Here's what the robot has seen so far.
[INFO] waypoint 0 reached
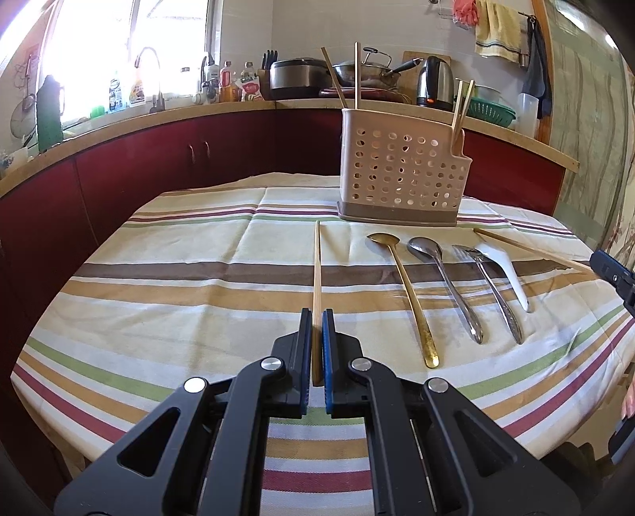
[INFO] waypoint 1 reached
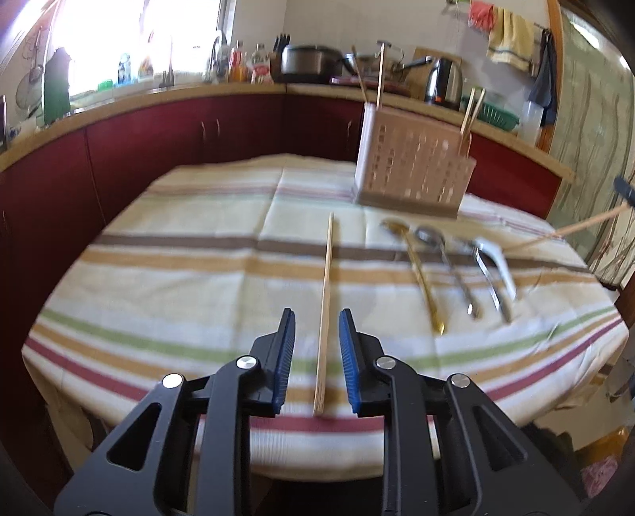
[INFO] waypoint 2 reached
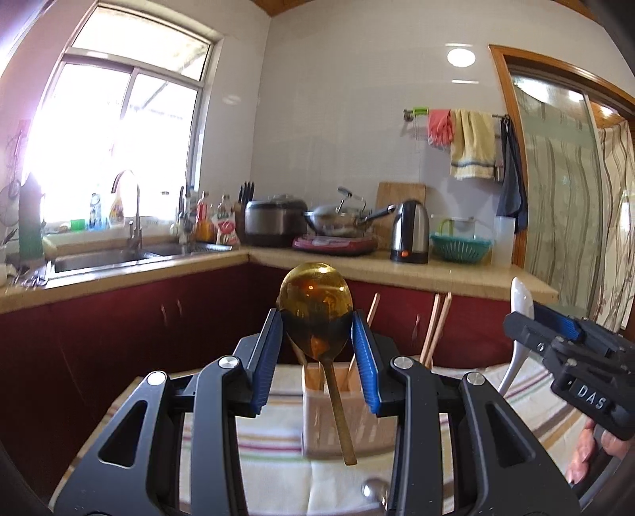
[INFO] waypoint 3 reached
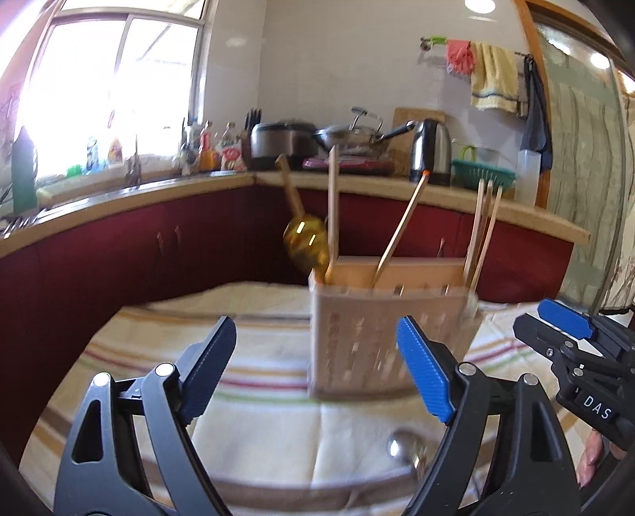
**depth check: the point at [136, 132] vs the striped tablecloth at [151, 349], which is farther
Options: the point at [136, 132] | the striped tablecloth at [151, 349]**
the point at [136, 132]

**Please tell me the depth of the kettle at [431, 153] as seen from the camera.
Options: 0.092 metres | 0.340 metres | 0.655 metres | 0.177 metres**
0.655 metres

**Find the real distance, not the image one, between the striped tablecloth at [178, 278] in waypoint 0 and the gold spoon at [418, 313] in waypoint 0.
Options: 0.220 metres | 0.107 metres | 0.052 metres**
0.220 metres

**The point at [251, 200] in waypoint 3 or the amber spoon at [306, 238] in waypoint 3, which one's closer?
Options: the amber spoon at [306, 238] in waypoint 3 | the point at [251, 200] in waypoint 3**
the amber spoon at [306, 238] in waypoint 3

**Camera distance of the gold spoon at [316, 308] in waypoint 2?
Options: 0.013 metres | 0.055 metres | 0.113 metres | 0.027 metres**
0.113 metres

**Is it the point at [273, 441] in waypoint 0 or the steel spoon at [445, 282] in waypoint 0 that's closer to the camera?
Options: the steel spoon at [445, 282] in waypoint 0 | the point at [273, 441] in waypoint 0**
the point at [273, 441] in waypoint 0

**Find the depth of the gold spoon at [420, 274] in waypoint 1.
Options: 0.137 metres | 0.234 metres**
0.234 metres

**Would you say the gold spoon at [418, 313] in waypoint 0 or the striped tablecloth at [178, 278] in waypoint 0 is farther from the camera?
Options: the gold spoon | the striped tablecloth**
the striped tablecloth

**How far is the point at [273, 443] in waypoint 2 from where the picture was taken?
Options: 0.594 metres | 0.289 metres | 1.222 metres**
0.289 metres

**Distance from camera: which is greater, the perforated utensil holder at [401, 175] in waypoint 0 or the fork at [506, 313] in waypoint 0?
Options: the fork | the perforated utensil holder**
the perforated utensil holder

